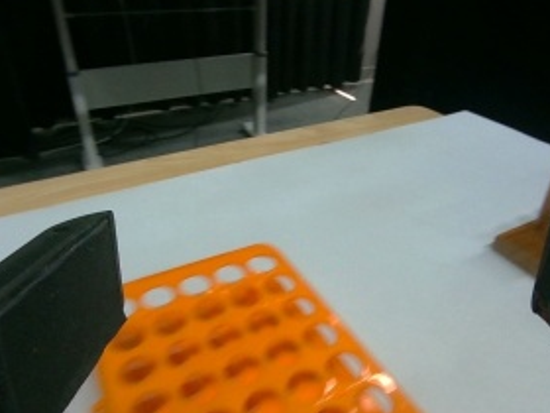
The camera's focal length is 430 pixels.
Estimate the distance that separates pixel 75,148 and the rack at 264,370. Looks like 1965 mm.
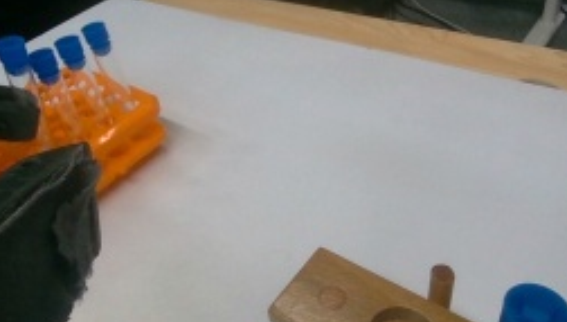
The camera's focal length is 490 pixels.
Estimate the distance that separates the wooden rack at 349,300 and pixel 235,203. Looks like 176 mm.
